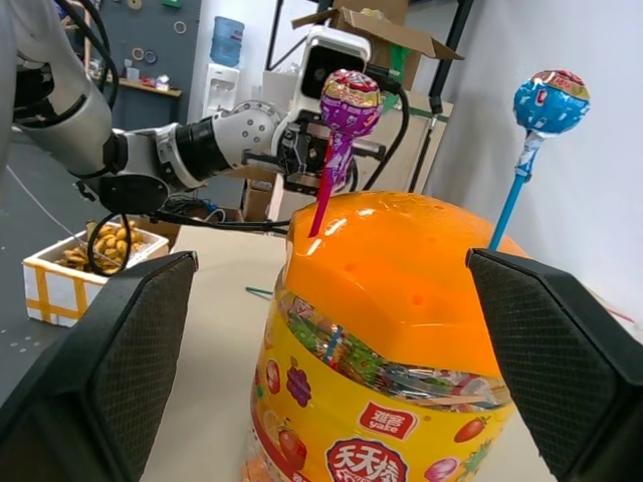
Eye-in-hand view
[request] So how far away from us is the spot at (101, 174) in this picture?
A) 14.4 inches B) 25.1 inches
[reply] A) 14.4 inches
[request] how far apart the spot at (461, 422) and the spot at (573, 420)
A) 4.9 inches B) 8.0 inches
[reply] A) 4.9 inches
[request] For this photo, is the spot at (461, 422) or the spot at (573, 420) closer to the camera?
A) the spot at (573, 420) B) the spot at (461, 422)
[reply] A) the spot at (573, 420)
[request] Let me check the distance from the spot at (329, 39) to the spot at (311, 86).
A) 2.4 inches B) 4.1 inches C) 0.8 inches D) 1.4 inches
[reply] D) 1.4 inches
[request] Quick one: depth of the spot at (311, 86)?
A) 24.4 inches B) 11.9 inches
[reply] B) 11.9 inches
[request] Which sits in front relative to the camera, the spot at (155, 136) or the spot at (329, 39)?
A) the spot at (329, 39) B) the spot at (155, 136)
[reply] A) the spot at (329, 39)
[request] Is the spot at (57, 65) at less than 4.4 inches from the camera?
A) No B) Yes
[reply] A) No
